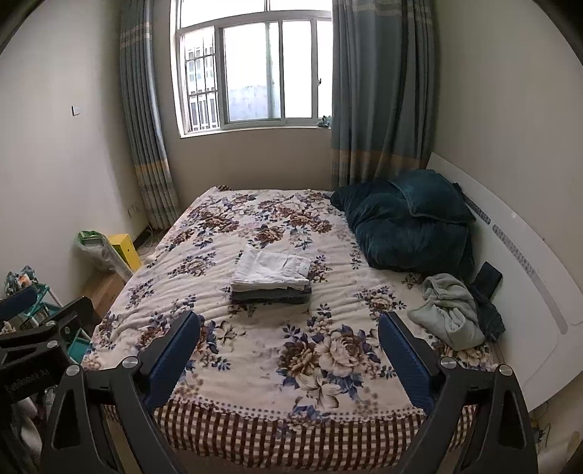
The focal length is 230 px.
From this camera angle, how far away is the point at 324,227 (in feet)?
4.12

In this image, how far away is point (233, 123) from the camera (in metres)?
1.71

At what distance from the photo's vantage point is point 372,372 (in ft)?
1.97

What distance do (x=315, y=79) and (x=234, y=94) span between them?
657mm

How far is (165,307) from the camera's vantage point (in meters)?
0.81

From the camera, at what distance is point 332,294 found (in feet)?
2.89

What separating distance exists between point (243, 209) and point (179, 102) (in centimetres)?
117.8

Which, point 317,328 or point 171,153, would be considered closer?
point 317,328

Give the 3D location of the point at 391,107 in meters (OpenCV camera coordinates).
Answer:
(0.695, -0.904, 1.316)

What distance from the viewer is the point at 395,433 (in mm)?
424

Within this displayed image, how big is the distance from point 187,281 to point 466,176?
1.51 meters

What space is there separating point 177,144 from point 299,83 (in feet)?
3.72

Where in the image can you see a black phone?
[488,277]

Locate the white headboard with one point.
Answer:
(524, 279)

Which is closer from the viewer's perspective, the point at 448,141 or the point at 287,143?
the point at 448,141

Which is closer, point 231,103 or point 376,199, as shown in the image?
point 376,199

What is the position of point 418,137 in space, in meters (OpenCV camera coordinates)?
(0.917, -0.732, 1.387)

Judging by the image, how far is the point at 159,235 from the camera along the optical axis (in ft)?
6.56

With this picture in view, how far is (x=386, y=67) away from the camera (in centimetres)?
116.4
